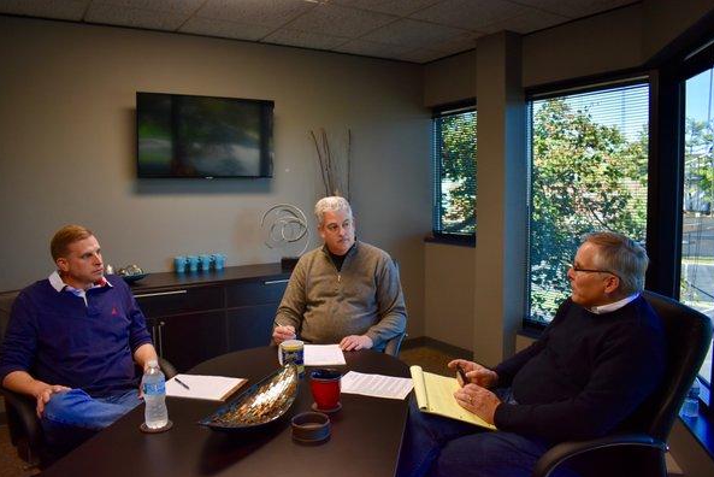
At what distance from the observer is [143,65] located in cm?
370

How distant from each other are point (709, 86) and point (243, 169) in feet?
9.44

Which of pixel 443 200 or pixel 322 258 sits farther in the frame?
pixel 443 200

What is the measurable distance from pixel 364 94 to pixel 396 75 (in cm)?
38

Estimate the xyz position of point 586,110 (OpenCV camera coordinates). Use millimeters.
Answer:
(1560, -869, 3736)

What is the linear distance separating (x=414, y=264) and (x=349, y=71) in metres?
1.75

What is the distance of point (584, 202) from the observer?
3.74 metres

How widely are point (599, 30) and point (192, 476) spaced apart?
345 centimetres

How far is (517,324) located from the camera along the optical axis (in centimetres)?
405

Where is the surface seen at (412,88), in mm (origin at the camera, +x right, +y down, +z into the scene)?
(488, -1321, 4858)

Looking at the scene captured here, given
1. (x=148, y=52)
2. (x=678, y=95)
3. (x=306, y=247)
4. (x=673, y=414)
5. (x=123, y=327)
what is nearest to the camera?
(x=673, y=414)

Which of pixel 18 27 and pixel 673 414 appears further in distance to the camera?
pixel 18 27

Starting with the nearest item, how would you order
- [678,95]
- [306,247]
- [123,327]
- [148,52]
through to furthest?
[123,327] < [678,95] < [148,52] < [306,247]

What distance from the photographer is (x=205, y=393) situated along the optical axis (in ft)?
5.79

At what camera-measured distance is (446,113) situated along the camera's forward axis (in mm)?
4865

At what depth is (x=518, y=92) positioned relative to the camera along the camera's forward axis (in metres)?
3.94

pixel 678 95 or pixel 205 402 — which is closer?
pixel 205 402

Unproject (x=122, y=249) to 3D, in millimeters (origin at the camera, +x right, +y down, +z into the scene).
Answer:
(-1574, 77, 3695)

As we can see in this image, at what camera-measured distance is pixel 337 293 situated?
2.62 m

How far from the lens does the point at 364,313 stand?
2607mm

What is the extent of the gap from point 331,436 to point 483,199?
293 cm

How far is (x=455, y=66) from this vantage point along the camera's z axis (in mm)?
4545

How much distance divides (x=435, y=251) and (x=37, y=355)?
10.9 ft
